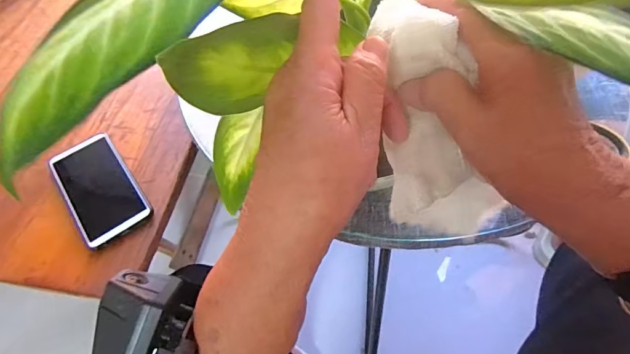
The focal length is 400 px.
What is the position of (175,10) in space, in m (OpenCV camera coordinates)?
(-0.056, -0.067, 0.161)

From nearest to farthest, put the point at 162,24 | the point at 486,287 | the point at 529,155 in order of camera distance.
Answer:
1. the point at 162,24
2. the point at 529,155
3. the point at 486,287

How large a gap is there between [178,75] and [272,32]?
5.0 centimetres

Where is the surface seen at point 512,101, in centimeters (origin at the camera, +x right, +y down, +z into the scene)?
(9.4, -3.6, 18.7)

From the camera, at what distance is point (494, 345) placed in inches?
30.51

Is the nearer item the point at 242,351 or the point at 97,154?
the point at 242,351

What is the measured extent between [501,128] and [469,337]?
0.736 metres

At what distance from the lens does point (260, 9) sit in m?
0.257

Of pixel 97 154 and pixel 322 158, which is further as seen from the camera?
pixel 97 154

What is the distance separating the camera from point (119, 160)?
517 millimetres

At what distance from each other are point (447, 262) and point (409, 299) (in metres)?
0.115

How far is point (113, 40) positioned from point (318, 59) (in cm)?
8.2

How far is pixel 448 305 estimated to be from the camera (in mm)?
835

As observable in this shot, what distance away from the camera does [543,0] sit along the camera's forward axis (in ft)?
0.429

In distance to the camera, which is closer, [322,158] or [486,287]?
[322,158]

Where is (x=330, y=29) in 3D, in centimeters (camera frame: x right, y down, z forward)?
(0.7, -6.8, 18.4)

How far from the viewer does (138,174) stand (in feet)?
1.656

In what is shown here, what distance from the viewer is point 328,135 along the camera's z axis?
0.164 meters

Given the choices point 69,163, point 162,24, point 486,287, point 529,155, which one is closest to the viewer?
point 162,24

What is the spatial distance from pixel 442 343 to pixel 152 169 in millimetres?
658

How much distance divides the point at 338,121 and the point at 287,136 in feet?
0.075

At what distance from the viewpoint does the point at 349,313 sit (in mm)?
884

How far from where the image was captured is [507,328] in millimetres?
771
